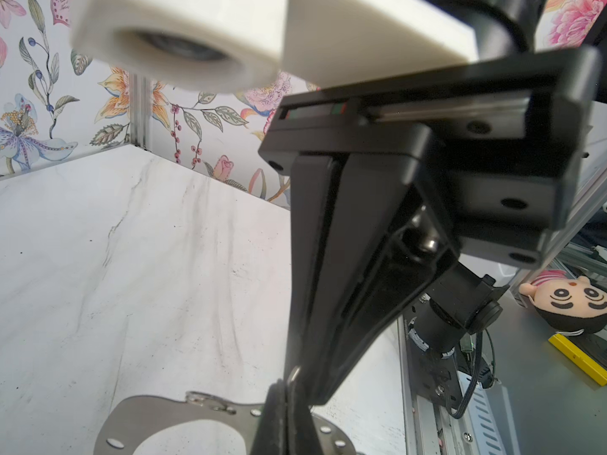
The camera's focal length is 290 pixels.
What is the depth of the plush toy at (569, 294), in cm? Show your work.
Physical size: about 11.5 cm
Edges: (552, 327), (580, 276)
Apparent size = sqrt((580 - 552)^2 + (327 - 276)^2) = 58 px
Distance = focal length * physical size / apparent size = 290 * 11.5 / 58 = 57.5 cm
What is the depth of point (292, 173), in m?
0.11
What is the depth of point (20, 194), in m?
0.47
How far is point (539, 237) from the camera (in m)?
0.09
